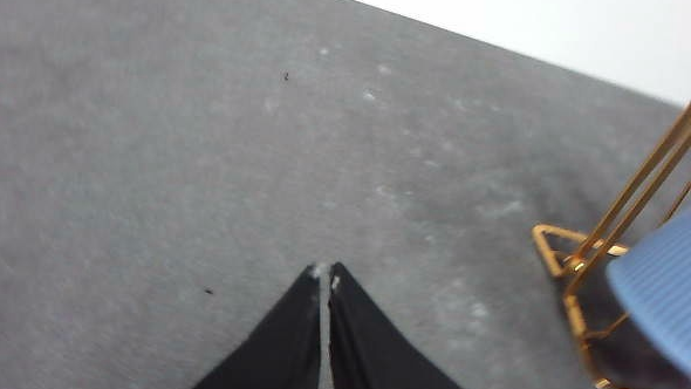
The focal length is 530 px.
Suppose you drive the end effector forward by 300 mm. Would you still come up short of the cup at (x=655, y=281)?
no

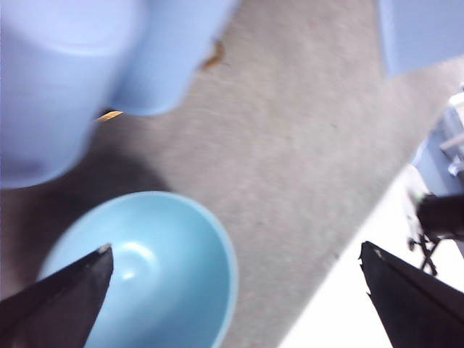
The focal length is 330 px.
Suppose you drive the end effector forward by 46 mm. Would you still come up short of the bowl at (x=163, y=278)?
yes

